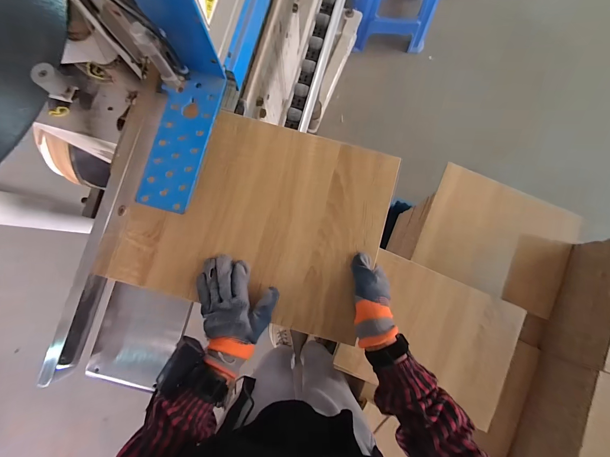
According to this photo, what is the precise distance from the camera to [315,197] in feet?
1.611

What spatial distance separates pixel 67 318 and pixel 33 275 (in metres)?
1.255

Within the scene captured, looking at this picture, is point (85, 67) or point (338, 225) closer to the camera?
point (338, 225)

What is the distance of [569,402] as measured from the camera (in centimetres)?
68.1

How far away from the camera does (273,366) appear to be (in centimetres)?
80.6

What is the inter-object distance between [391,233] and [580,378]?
2.284ft

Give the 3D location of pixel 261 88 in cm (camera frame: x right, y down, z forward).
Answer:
(-9.2, -29.4, 59.7)

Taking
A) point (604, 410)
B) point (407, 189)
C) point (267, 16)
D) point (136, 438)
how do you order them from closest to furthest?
point (136, 438), point (267, 16), point (604, 410), point (407, 189)

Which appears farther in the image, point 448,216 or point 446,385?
point 448,216

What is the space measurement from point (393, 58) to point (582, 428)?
1.559 meters

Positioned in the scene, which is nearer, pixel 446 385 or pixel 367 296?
pixel 367 296

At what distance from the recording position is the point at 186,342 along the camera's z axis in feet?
1.333

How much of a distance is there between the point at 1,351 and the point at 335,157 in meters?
1.691

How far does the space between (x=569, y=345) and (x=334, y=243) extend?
0.721 m

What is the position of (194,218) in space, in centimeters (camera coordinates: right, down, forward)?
(-19.1, -1.8, 49.0)

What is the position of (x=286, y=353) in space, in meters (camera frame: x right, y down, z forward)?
(-0.066, 0.439, 0.995)

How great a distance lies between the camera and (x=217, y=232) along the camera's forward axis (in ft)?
1.607

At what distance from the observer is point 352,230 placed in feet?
1.588

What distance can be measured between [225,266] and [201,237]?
7.2 centimetres

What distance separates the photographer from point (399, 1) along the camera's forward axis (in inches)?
58.56

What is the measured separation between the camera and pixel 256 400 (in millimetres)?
648

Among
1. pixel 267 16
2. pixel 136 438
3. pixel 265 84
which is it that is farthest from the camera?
pixel 265 84

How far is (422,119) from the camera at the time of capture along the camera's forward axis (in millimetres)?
1320
